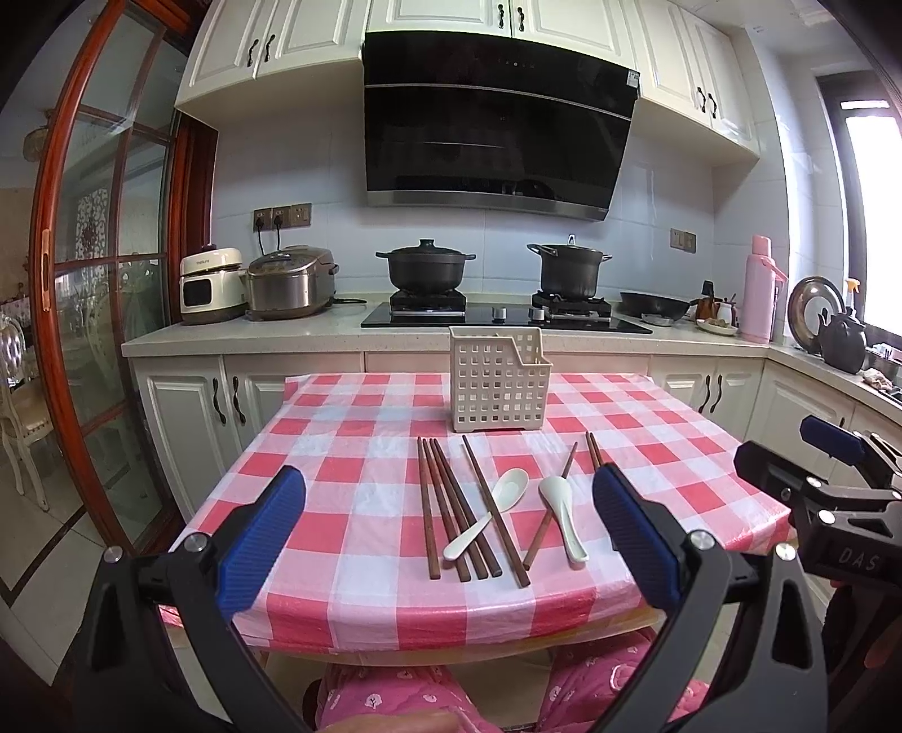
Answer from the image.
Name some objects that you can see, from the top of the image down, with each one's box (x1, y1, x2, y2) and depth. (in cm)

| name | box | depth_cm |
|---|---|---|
| black range hood | [362, 31, 639, 220] | 90.6 |
| black cooking pot | [527, 235, 612, 300] | 98.1 |
| black cooking pot | [376, 239, 476, 295] | 93.8 |
| white rice cooker | [180, 245, 247, 324] | 89.1 |
| silver rice cooker | [246, 246, 339, 320] | 91.8 |
| black gas stove | [361, 291, 652, 334] | 96.3 |
| black frying pan | [620, 292, 692, 321] | 118.9 |
| beige plastic basket | [450, 326, 552, 432] | 50.0 |
| brown wooden chopstick | [463, 435, 530, 588] | 28.5 |
| brown wooden chopstick | [417, 438, 441, 580] | 27.3 |
| brown wooden chopstick | [433, 439, 502, 577] | 28.9 |
| brown wooden chopstick | [429, 439, 488, 580] | 27.4 |
| white spoon | [443, 469, 529, 562] | 37.9 |
| white spoon | [538, 476, 589, 563] | 35.9 |

